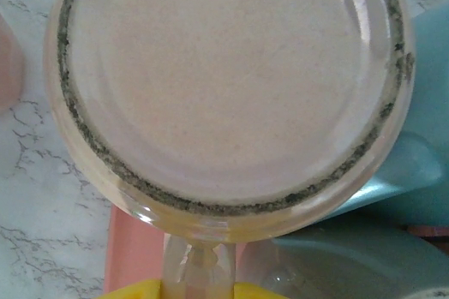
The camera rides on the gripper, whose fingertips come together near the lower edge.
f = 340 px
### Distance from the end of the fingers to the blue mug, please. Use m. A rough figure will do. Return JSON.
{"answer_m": 0.07}

